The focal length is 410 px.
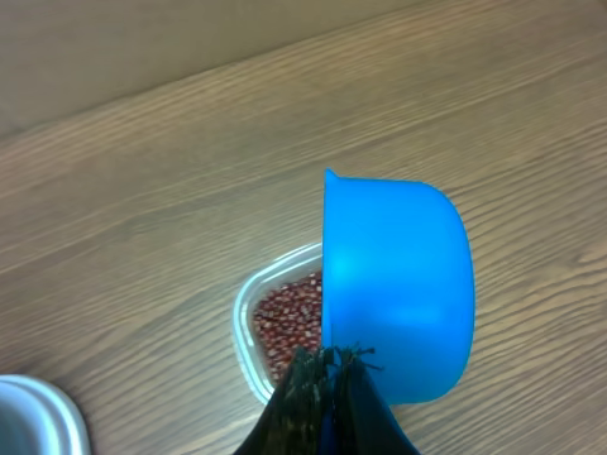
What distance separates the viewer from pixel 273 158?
0.450m

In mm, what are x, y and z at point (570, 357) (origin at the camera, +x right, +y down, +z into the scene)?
(246, 119, 355)

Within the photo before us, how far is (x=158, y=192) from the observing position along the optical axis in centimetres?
44.1

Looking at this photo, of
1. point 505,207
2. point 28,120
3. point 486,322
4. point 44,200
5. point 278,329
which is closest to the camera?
point 278,329

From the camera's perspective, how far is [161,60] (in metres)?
0.468

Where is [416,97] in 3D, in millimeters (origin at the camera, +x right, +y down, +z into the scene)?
(134, -153, 472)

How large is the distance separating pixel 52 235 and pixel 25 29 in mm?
192

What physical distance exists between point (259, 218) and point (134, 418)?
0.686ft

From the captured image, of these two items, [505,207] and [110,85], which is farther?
[110,85]

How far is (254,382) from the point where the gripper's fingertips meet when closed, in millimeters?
222

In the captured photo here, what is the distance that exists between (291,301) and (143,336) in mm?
145

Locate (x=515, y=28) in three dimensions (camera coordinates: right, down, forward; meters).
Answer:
(0.276, -0.259, 0.507)

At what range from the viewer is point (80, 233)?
16.87 inches

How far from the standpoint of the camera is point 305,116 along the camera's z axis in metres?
0.468

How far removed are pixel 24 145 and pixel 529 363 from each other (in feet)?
1.848

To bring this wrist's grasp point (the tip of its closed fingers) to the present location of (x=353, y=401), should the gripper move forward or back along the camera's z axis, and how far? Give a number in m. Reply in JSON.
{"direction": "back", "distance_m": 0.026}

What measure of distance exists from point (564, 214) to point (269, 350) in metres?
0.329

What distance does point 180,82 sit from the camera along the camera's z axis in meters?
0.495

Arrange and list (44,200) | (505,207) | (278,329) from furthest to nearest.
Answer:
(44,200) → (505,207) → (278,329)

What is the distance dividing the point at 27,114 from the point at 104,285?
21.8cm

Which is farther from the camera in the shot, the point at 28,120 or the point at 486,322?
the point at 28,120

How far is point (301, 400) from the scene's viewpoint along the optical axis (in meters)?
0.070

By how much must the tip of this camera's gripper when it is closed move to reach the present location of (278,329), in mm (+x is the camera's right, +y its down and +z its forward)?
(-27, 49, 246)

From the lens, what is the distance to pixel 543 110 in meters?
0.457

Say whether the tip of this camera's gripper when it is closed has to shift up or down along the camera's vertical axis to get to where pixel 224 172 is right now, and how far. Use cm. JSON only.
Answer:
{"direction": "up", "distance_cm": 9.3}

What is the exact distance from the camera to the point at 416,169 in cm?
43.5

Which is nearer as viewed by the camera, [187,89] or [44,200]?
[44,200]
